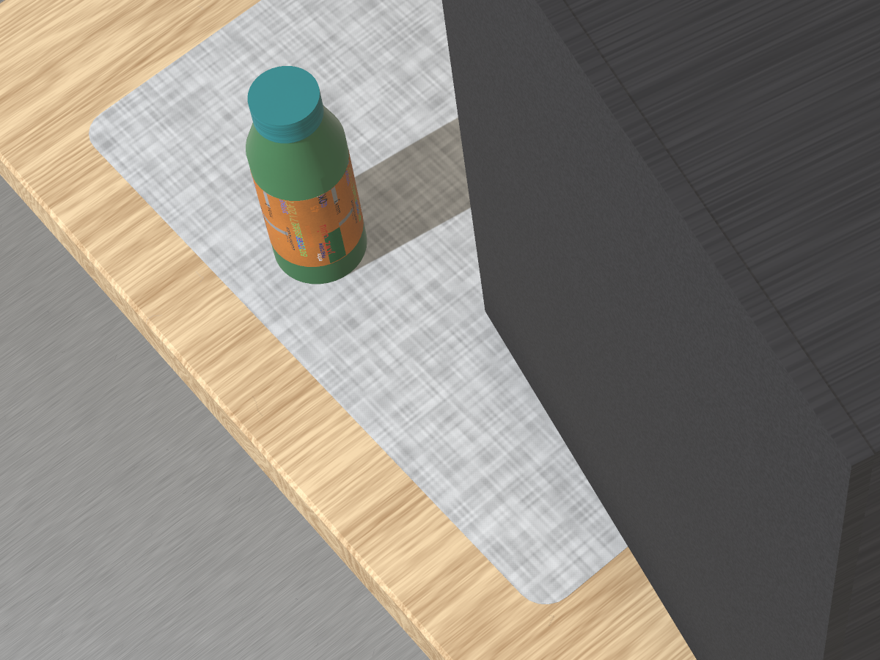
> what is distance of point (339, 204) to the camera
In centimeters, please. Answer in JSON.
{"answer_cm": 100.6}
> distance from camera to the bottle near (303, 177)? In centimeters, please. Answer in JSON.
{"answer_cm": 97.9}
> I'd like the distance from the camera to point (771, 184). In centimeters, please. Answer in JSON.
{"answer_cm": 68.4}
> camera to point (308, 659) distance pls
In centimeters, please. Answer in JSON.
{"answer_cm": 194.6}
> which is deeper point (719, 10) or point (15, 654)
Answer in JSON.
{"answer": "point (15, 654)"}
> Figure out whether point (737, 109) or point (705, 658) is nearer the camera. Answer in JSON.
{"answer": "point (737, 109)"}
